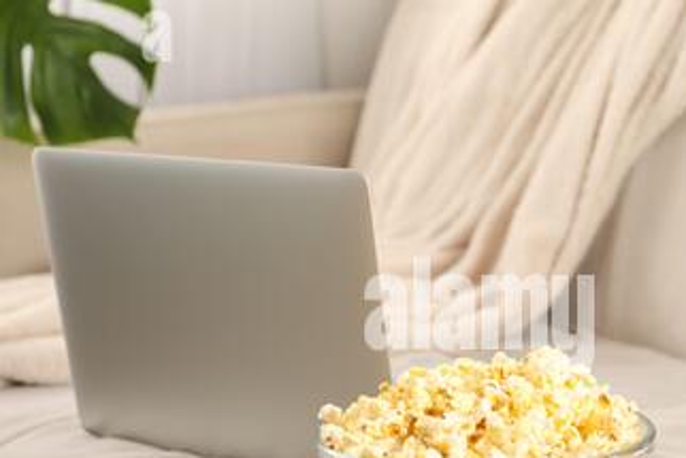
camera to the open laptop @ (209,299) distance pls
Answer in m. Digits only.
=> 1.96
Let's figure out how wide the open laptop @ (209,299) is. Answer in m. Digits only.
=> 0.32
